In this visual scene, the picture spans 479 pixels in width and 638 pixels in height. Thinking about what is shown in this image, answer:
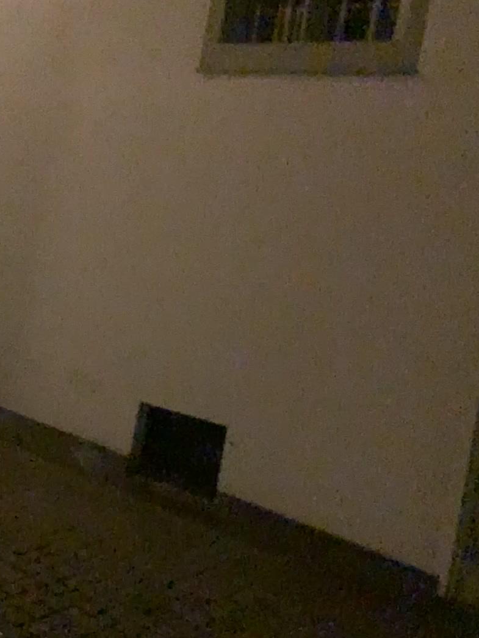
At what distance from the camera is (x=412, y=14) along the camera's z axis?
455 centimetres

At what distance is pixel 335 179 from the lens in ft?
15.6

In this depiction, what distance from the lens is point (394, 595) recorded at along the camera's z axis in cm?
441

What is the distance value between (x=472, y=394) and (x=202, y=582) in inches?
57.3

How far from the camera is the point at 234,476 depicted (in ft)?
16.5

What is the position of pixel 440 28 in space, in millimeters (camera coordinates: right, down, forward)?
(909, -1320, 4493)

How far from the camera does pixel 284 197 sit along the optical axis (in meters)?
4.89

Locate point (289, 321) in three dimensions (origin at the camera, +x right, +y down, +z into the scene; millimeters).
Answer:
(246, 10, 4857)

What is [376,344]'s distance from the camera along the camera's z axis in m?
4.60

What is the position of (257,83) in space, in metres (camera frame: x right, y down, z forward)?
(0.09, -1.20, 4.96)

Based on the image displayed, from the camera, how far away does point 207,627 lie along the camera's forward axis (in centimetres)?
388

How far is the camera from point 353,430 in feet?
15.2

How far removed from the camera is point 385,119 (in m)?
4.63
